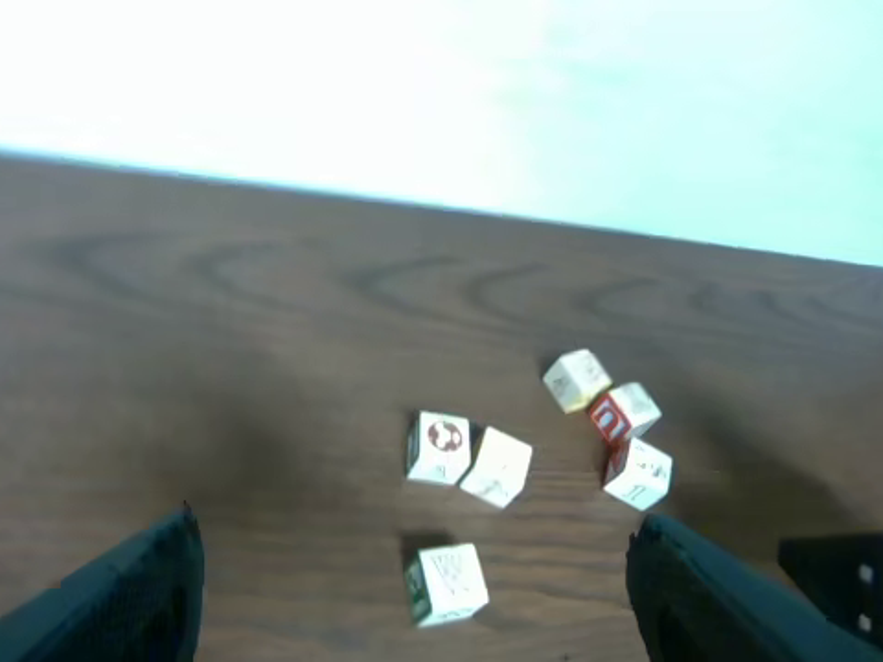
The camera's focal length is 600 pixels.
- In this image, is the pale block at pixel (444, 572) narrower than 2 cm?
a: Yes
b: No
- b
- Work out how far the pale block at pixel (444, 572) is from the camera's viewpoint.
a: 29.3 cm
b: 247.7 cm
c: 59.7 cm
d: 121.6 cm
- a
